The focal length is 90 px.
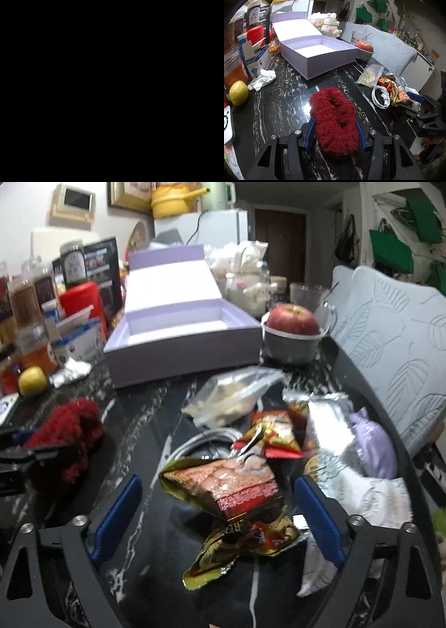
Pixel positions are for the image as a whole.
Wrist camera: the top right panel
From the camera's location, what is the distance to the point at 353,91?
19.6 centimetres

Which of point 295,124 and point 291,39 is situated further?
point 291,39

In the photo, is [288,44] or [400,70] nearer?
[288,44]

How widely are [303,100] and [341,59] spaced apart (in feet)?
0.55

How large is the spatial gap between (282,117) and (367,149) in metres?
0.14

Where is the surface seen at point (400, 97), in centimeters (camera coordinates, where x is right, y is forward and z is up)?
(16.2, 16.4, -1.0)

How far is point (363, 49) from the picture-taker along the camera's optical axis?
0.28 meters

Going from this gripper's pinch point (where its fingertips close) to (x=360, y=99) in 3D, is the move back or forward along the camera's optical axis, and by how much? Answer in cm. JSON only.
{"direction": "forward", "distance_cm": 5.3}

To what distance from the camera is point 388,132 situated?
0.14 metres

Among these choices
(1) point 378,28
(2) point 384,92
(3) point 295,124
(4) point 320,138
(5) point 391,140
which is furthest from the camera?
(1) point 378,28

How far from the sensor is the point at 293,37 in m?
0.27

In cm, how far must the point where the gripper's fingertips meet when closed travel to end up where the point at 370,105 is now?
9.4

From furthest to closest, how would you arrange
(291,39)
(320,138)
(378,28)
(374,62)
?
(378,28), (374,62), (291,39), (320,138)

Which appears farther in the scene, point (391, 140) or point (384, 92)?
point (384, 92)

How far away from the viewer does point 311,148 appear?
0.10 metres

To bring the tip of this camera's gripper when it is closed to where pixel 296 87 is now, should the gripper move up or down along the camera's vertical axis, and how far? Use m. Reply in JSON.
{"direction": "up", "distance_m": 0.049}

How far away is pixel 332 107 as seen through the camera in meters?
0.11

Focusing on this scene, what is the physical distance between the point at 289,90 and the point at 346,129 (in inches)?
5.60

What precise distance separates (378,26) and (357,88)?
8.462ft

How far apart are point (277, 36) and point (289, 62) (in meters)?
0.16

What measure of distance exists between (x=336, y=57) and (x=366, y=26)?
544 millimetres

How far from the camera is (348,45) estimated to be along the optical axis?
0.30 m

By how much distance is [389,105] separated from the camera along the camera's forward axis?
188 millimetres

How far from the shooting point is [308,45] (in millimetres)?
341

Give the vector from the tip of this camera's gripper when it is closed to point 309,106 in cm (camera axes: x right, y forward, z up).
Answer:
(-4.6, 2.0, 1.2)

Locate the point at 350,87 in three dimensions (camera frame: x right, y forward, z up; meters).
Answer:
(0.039, 0.205, 0.016)

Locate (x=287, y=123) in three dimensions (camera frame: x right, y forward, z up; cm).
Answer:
(-7.7, 11.9, -4.9)
